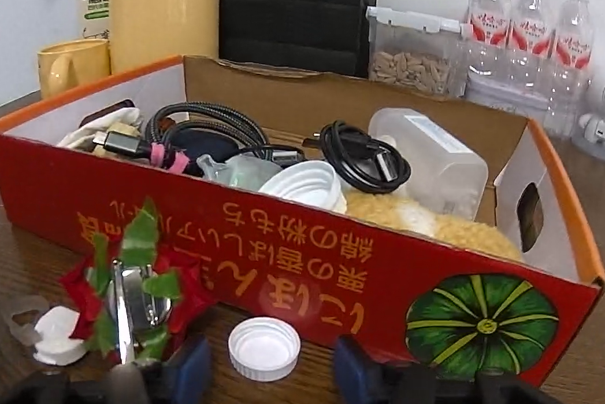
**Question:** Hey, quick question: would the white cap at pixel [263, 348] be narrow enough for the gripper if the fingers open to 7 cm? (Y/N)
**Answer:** Y

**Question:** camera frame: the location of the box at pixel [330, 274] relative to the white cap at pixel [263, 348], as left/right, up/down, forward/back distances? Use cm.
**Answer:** 2.5 cm right; 3.2 cm up; 1.5 cm back

